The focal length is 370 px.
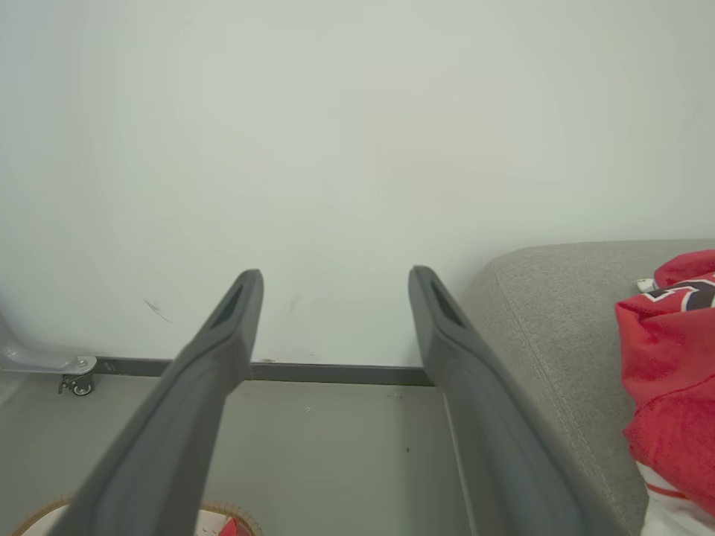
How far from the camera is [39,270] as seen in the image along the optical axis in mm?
610

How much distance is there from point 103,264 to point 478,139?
0.630 metres

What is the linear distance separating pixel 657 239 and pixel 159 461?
25.51 inches

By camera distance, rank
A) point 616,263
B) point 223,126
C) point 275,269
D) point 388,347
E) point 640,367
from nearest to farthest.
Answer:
point 640,367 → point 616,263 → point 223,126 → point 275,269 → point 388,347

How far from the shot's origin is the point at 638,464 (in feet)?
0.736

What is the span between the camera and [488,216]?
0.526 meters

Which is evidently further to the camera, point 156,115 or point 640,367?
point 156,115

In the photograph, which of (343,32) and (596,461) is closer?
(596,461)

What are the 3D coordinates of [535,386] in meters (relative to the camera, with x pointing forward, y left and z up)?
(0.320, -0.146, -0.098)

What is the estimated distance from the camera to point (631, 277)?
1.250ft

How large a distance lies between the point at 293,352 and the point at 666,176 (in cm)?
61.1

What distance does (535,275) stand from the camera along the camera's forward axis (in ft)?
1.366

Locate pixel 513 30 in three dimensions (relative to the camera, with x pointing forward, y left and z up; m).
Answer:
(0.405, -0.166, 0.255)

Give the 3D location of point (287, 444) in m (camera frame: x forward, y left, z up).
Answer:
(0.625, 0.122, -0.305)

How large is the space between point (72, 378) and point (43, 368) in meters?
0.057

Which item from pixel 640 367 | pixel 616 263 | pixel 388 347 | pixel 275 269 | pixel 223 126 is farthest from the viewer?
pixel 388 347

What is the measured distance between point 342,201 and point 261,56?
0.208 meters

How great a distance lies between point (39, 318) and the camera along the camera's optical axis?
671mm

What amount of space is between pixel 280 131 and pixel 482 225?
0.306m

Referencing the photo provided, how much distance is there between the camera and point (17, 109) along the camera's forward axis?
18.13 inches

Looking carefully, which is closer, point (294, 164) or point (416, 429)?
point (294, 164)

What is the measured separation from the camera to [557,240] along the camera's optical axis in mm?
539

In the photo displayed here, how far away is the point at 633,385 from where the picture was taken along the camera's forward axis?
0.774 feet
